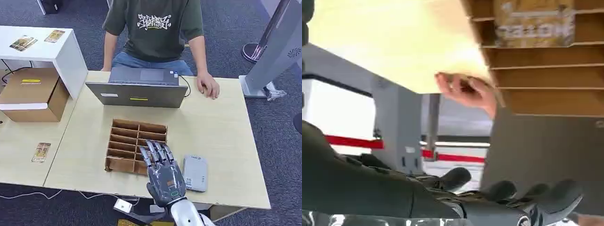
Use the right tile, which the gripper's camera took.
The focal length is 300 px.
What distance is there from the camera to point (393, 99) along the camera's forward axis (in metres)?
1.59

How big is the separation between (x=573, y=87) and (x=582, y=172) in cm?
13.7

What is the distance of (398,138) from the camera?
153.7 centimetres

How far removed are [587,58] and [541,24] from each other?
5.7 cm

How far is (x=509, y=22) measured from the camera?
0.711 feet

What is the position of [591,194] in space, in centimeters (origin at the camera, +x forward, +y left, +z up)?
(32.2, -15.9, -9.4)

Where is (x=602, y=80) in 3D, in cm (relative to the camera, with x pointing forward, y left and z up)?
(24.5, -13.0, 2.9)

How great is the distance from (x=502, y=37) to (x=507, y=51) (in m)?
0.05

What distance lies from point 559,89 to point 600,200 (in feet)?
0.46

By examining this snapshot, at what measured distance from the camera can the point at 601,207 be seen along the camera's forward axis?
0.31 metres

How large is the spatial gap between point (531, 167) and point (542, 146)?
3.1cm

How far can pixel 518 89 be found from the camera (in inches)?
11.71

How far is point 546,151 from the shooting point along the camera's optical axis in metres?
0.38

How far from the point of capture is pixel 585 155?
1.144 ft

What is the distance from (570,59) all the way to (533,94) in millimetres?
65

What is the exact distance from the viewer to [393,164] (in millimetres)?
1508

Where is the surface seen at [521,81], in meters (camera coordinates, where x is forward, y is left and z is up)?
(0.277, -0.065, 0.030)

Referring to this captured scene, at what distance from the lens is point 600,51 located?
229 millimetres
